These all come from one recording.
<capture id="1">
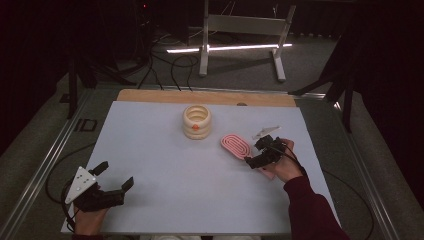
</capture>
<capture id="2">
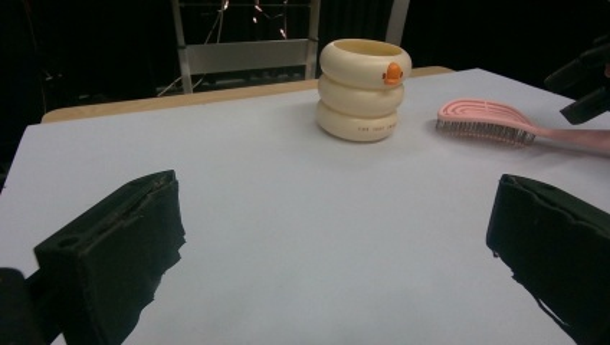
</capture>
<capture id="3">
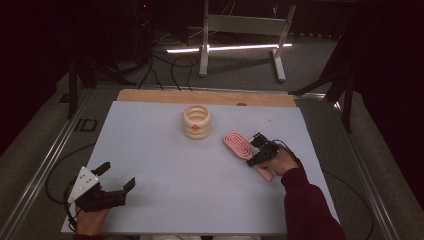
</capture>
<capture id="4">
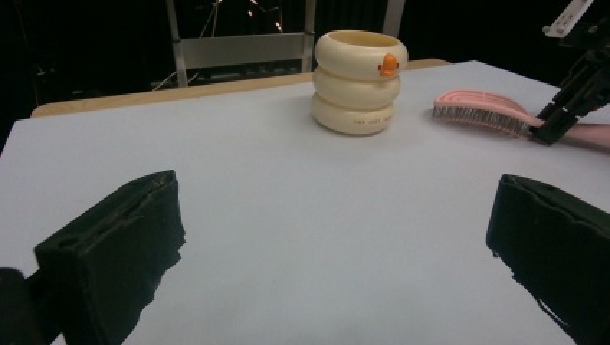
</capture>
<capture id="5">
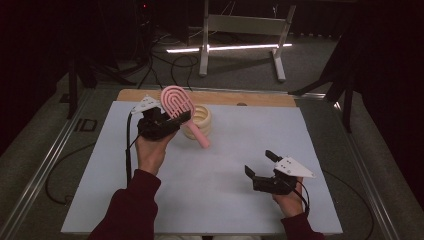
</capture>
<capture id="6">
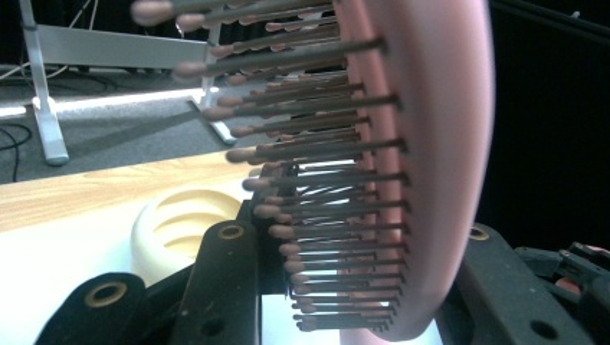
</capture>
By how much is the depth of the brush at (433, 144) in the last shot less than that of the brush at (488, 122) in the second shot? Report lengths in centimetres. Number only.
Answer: 33.1
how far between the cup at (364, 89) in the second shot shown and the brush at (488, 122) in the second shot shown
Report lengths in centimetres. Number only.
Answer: 16.8
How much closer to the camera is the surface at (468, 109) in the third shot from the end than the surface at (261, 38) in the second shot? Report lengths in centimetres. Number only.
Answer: 151.8
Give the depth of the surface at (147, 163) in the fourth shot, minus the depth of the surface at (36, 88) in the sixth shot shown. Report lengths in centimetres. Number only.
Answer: -101.0
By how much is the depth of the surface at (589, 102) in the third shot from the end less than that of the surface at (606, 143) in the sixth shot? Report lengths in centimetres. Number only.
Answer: 49.1
